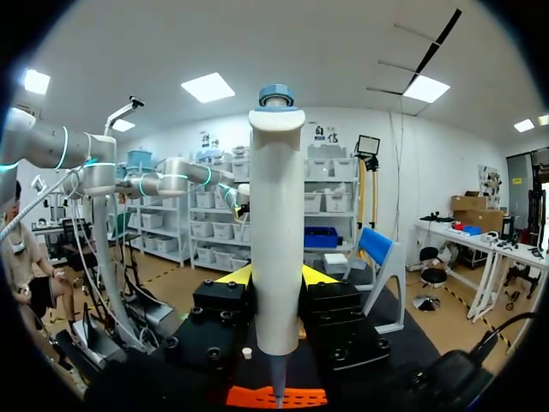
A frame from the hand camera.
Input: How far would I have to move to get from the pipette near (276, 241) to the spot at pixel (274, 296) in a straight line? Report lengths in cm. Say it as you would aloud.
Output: three centimetres
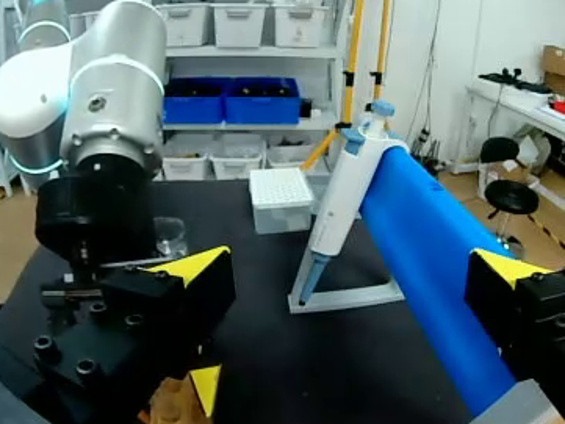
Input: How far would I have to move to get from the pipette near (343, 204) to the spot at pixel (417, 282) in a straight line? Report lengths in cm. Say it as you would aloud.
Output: ten centimetres
